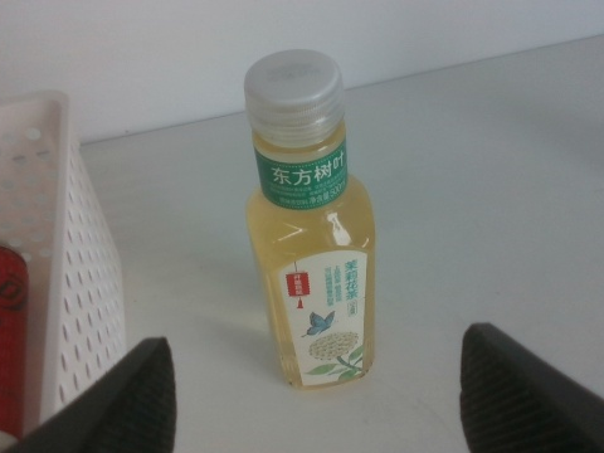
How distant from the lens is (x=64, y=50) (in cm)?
48.8

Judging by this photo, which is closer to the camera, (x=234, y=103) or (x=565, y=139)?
(x=565, y=139)

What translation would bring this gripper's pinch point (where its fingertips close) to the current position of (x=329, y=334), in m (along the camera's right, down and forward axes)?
(0.009, 0.028, 0.180)

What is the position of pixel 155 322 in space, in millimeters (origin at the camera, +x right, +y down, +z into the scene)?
(-98, 65, 383)

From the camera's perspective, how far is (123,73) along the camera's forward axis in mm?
514

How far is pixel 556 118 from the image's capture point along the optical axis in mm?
499

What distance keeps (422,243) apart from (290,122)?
23.1 centimetres

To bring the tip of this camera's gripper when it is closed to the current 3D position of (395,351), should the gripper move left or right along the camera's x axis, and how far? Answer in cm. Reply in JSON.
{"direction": "right", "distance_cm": 5.3}

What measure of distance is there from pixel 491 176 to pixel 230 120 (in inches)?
9.65

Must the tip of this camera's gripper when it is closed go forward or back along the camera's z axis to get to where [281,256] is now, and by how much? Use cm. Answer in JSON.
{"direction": "forward", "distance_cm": 13.2}

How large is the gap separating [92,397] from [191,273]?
1.070ft

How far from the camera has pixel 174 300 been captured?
397mm

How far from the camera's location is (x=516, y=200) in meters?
0.43

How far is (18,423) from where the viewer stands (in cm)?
29.4

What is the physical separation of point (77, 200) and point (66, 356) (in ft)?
0.33

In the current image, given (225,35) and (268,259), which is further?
(225,35)

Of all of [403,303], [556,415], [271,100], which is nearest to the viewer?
[556,415]

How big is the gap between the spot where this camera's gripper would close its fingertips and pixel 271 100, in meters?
0.12

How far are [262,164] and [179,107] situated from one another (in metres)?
0.34

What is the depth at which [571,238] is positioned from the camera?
40.4 cm

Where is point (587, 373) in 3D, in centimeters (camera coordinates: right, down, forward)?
(16.7, 8.6, 33.3)

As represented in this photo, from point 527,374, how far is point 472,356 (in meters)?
0.02

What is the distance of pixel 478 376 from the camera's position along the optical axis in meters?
0.11

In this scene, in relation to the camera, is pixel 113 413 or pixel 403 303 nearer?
pixel 113 413

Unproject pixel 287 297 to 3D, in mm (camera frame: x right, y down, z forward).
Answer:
(-7, 34, 270)

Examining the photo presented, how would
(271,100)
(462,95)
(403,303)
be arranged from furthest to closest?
(462,95) → (403,303) → (271,100)

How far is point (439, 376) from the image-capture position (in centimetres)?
34.0
